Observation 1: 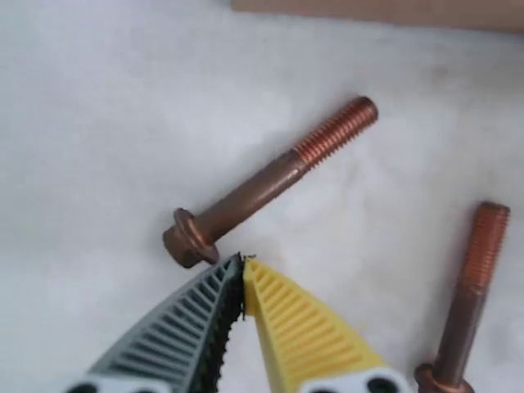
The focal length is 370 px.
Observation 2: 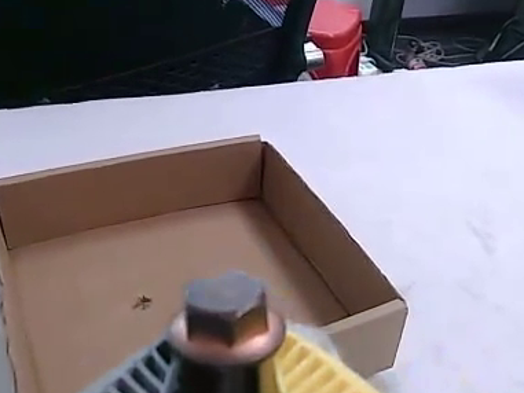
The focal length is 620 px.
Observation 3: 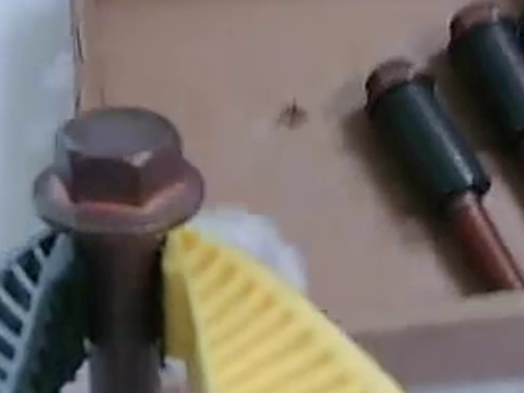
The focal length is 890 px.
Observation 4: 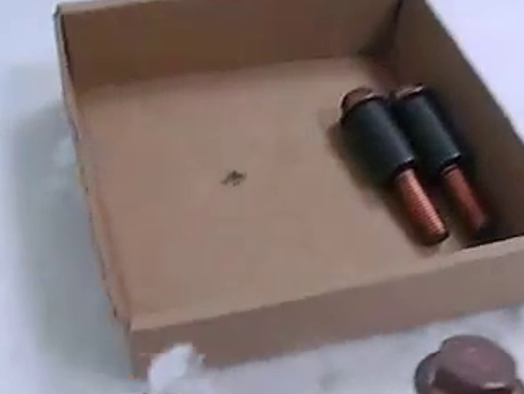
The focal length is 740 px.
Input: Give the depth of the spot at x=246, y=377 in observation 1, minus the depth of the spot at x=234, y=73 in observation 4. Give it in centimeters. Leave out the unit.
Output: -20.0
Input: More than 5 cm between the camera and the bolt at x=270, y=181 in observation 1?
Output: Yep
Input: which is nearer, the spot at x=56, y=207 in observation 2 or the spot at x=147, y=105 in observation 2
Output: spot at x=56, y=207 in observation 2
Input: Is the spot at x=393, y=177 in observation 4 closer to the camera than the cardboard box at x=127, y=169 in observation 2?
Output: Yep
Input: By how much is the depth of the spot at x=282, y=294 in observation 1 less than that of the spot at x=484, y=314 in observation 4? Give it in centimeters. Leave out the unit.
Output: 16.8
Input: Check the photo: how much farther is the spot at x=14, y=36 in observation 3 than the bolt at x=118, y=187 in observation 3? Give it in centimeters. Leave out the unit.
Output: 18.4
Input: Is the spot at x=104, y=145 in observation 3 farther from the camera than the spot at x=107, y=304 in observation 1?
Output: Nope
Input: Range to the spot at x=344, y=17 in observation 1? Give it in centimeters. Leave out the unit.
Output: 11.6
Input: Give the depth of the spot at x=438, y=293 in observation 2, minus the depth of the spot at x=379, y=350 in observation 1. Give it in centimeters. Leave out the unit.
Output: 19.6
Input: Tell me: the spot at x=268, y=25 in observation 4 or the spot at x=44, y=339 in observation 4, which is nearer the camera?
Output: spot at x=44, y=339 in observation 4
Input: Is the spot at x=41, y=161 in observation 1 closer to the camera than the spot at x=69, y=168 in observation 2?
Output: Yep
